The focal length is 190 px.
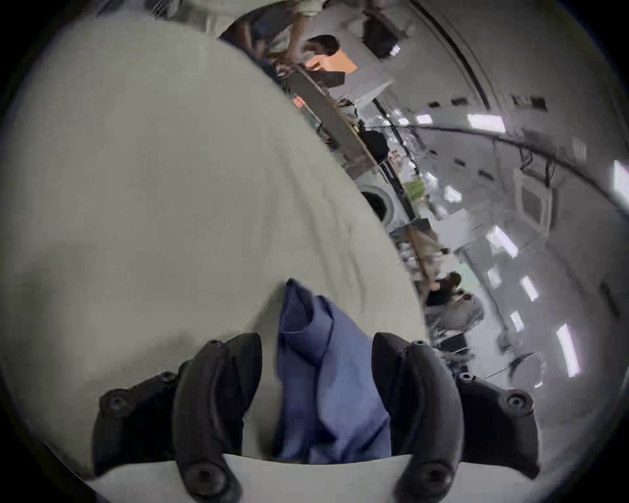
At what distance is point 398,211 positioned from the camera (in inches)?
55.49

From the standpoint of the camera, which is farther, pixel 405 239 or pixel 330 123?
pixel 405 239

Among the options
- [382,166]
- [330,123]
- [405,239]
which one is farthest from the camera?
[405,239]

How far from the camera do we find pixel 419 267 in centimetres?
173.2

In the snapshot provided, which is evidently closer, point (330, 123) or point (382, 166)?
point (330, 123)

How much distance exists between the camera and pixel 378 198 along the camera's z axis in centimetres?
139.1

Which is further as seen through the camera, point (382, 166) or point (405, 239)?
point (405, 239)

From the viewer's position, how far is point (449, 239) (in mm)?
5728

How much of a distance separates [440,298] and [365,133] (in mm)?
1695

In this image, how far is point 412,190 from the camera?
51.51 inches

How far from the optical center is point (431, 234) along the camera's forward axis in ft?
5.316

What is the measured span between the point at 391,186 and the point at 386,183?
51 mm

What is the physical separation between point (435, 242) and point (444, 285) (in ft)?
1.680

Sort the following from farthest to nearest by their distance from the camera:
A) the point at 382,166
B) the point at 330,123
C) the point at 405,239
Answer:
the point at 405,239 → the point at 382,166 → the point at 330,123

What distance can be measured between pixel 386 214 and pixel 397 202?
139mm

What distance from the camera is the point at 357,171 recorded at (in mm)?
1294

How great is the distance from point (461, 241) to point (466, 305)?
6.077 meters

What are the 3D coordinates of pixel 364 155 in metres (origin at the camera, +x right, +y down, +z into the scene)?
(0.328, -0.636, 1.095)

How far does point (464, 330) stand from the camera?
4.416 ft

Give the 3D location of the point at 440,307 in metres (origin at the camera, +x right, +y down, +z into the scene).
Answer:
(1.168, 0.523, 1.441)

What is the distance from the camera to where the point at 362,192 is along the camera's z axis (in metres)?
1.384

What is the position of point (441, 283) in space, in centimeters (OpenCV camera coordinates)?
(135.2, 33.8, 167.8)

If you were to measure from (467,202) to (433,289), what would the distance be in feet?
21.357
